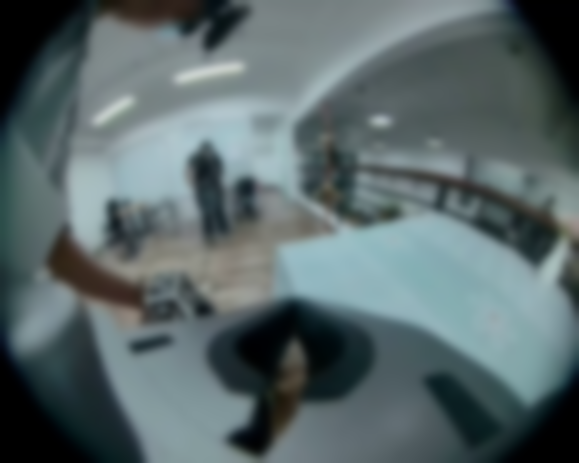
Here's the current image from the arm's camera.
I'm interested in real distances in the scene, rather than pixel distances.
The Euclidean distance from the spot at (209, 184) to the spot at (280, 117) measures 2.89 m.
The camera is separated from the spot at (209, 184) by 1.67 m.
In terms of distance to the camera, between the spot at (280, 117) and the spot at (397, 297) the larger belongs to the spot at (280, 117).
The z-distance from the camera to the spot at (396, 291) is 0.23 m.
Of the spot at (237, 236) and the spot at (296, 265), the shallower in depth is the spot at (296, 265).
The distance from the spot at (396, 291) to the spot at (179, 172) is 4.05 m.
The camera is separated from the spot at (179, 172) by 2.55 m.
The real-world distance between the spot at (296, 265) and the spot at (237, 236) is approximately 2.03 m.
